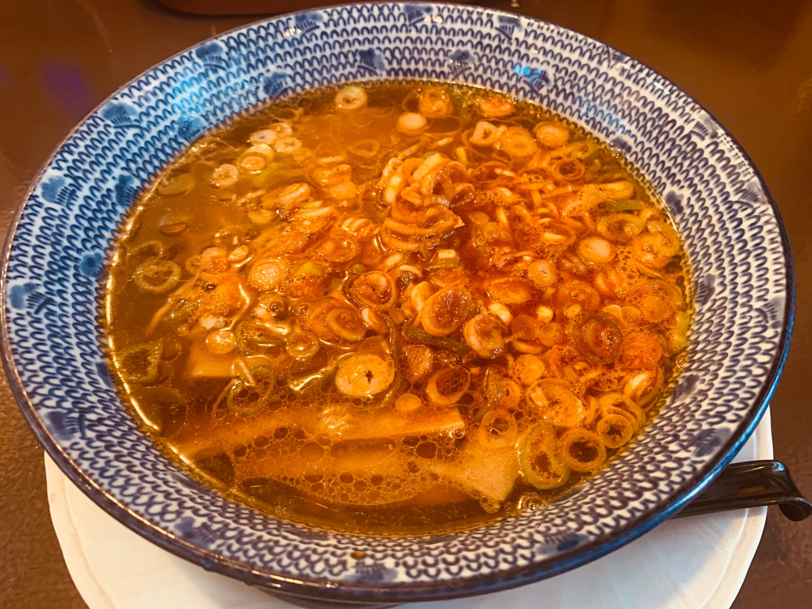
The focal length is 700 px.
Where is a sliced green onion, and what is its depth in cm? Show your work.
Pixel: (436, 340)
Endpoints: (405, 330), (468, 351)
Size in the image = √((468 - 405)² + (351 - 330)²) = 66 px
Actual size ≈ 1.9 cm
Distance = focal length × actual size / size in the image = 700 × 1.9 / 66 = 20.2 cm
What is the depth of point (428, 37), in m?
0.28
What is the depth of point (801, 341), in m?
0.26
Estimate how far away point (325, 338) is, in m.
0.21
